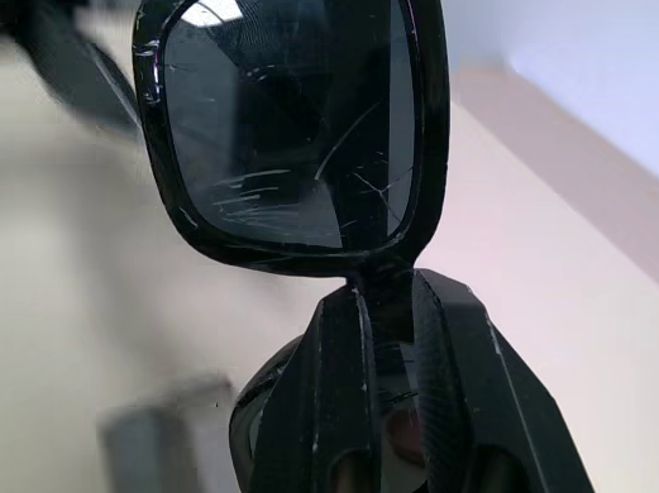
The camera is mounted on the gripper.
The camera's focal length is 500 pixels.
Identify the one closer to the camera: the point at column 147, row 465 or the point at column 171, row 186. point at column 171, row 186
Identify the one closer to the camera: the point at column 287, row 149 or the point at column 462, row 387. point at column 462, row 387
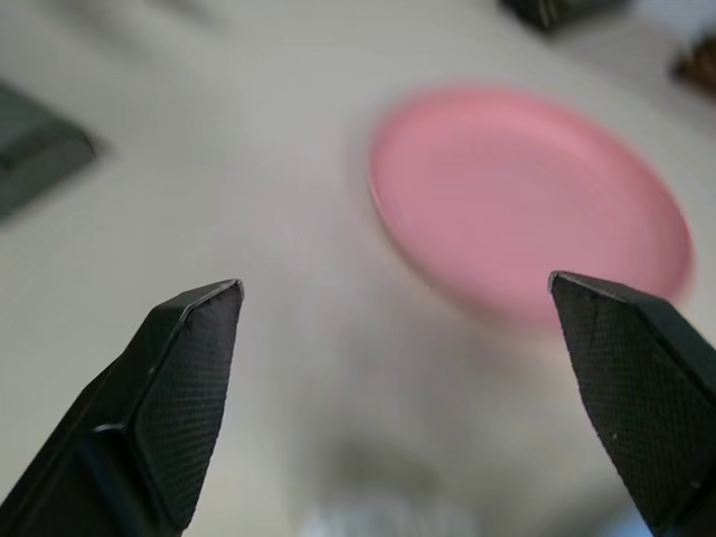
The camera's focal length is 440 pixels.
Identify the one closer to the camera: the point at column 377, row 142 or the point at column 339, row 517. point at column 339, row 517
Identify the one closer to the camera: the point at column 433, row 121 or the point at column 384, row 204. point at column 384, row 204
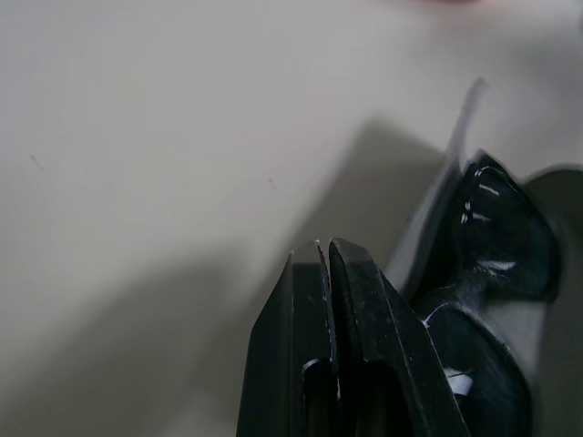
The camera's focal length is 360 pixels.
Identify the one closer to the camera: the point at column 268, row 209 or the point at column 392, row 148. point at column 268, row 209
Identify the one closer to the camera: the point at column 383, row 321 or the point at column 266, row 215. point at column 383, row 321
